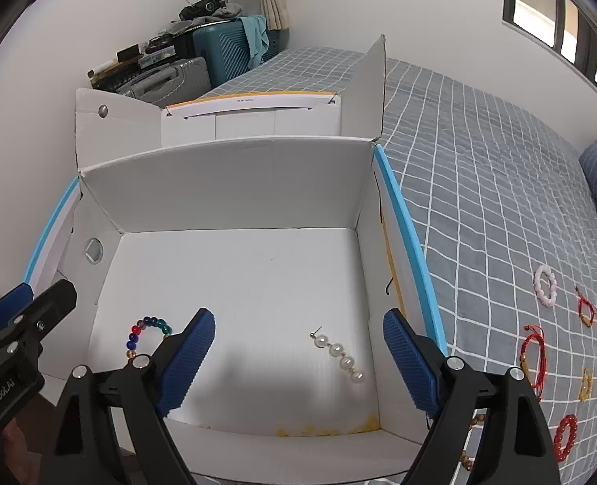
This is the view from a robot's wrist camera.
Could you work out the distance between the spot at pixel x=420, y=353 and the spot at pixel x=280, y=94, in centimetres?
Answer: about 44.2 centimetres
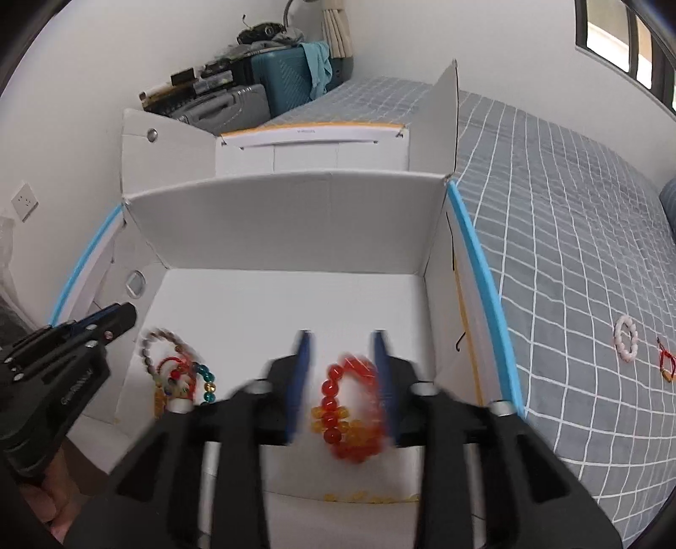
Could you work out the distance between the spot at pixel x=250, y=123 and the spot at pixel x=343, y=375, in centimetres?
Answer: about 84.2 centimetres
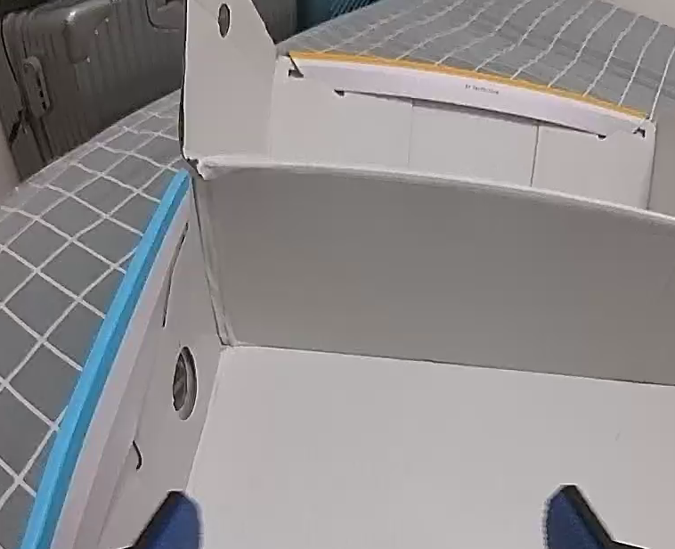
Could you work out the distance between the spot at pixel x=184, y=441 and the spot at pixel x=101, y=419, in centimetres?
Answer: about 10.0 centimetres
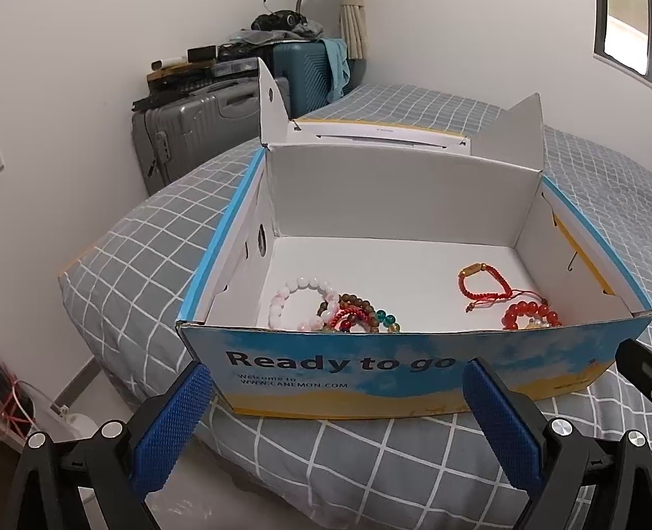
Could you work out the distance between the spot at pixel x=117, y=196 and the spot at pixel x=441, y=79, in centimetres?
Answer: about 127.9 centimetres
